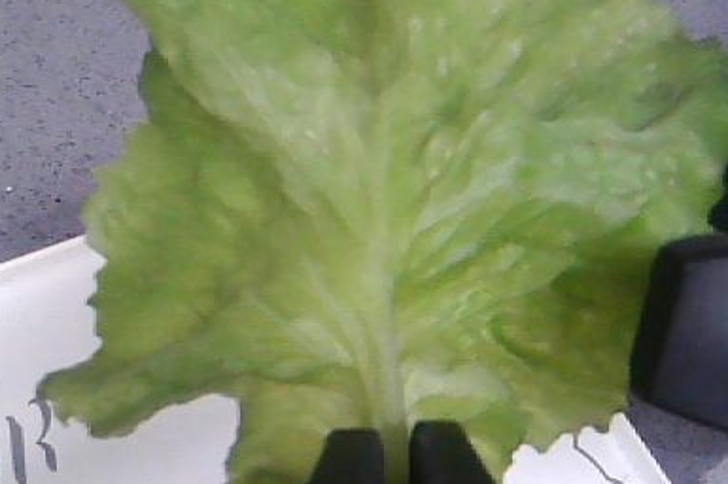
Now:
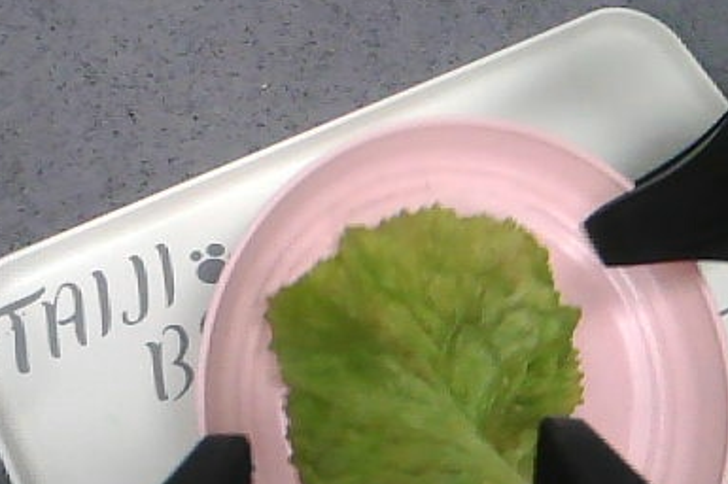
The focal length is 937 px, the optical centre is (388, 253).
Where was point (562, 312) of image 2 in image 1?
moved
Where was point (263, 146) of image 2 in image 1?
[3, 259]
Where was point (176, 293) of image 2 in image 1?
out of view
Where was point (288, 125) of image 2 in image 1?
[35, 235]
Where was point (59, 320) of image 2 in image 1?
out of view
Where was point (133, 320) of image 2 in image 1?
out of view
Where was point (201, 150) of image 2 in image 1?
out of view
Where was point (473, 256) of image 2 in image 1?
moved
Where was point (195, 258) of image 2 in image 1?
out of view
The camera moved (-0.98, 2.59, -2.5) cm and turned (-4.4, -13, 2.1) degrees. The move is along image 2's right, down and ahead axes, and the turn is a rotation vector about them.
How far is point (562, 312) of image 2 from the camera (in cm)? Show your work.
Match in image 1: it moved, so can't triangulate
Depth ≈ 35.5 cm
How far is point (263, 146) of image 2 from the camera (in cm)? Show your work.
Match in image 1: (3, 259)
Lens distortion: small
Without the rotation = (3, 259) rotated by (4.4, 13, -2.1) degrees = (233, 198)
Disparity in y = 198 - 146 = 52 px
Pixels from centre = 198 - 253 = -55 px
Depth = (focal length · move down - pixels from centre · move ahead) / disparity = (937 · 2.59 - (-55) · (-2.5)) / 52 = (2426.83 - 137.5) / 52 = 2289.33 / 52 = 44.0 cm
